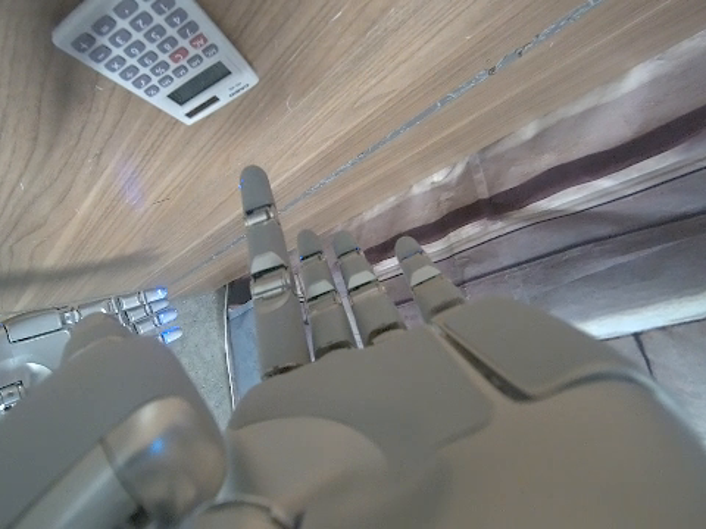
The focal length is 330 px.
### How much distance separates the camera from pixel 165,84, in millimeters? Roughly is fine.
163mm.

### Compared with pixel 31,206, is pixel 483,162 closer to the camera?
No.

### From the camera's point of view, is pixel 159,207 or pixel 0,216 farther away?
Pixel 159,207.

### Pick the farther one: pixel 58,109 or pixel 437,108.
Pixel 437,108.

